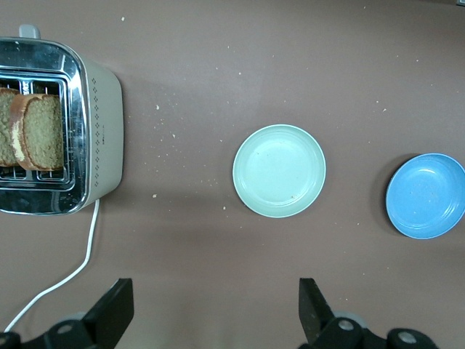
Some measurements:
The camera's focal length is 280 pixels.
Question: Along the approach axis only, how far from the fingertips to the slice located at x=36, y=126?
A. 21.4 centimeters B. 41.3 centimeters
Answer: A. 21.4 centimeters

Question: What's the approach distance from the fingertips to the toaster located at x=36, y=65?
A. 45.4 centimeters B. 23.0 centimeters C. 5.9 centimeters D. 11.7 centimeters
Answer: B. 23.0 centimeters

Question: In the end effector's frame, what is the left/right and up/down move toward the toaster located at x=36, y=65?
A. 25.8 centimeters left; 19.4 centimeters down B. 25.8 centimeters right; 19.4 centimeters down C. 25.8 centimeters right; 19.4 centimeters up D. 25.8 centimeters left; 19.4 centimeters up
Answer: D. 25.8 centimeters left; 19.4 centimeters up

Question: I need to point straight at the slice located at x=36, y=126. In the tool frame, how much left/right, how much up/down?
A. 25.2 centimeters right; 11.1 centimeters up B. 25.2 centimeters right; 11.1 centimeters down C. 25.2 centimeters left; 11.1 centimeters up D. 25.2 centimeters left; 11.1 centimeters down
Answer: C. 25.2 centimeters left; 11.1 centimeters up

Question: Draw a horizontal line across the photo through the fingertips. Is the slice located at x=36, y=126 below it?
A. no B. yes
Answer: A. no

